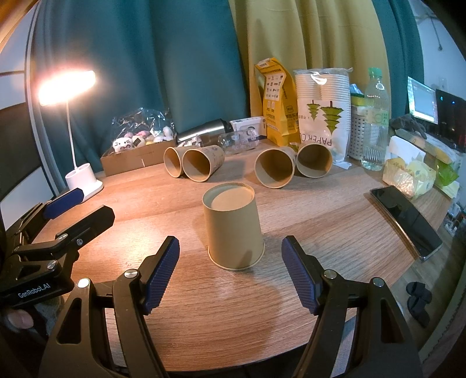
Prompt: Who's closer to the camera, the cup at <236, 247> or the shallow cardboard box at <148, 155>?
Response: the cup

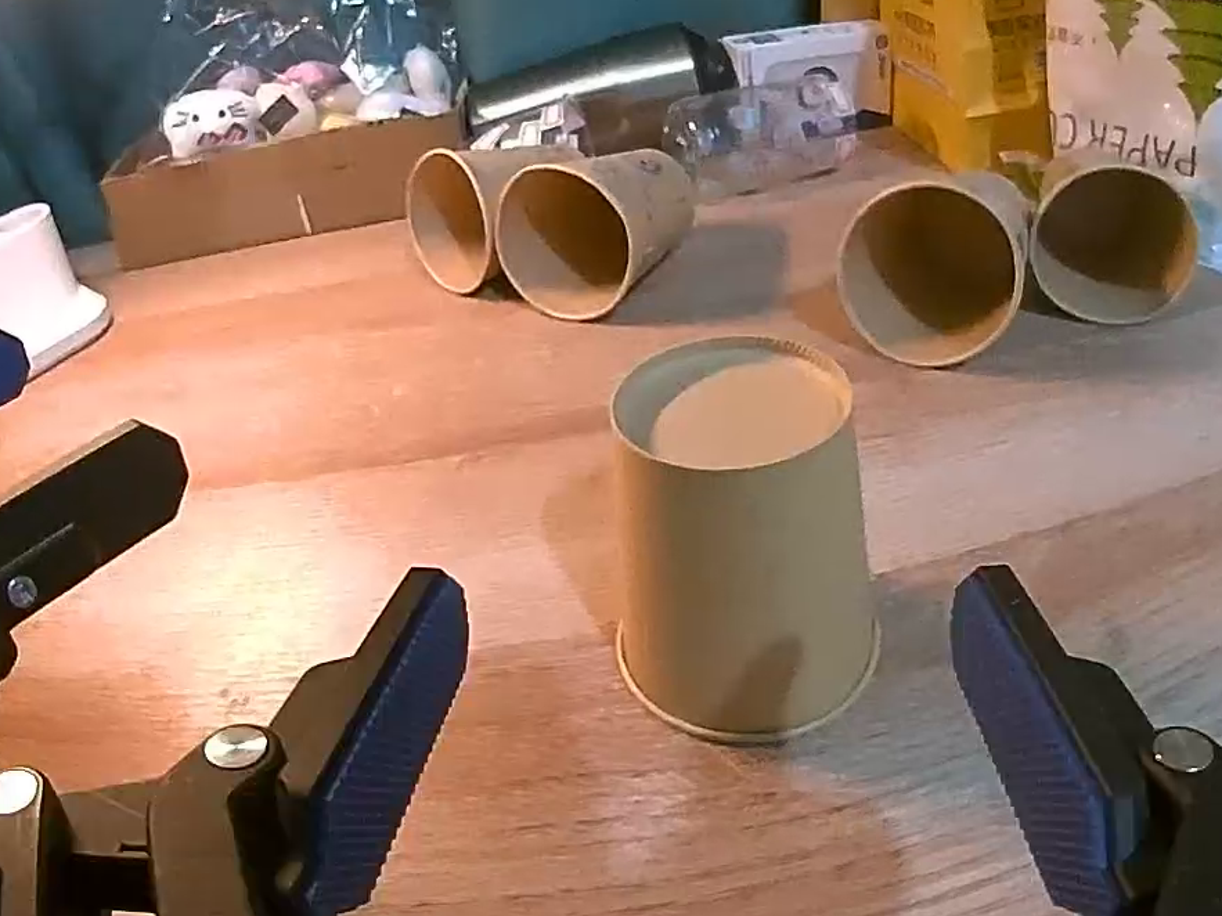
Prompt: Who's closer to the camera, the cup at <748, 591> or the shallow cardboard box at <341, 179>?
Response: the cup

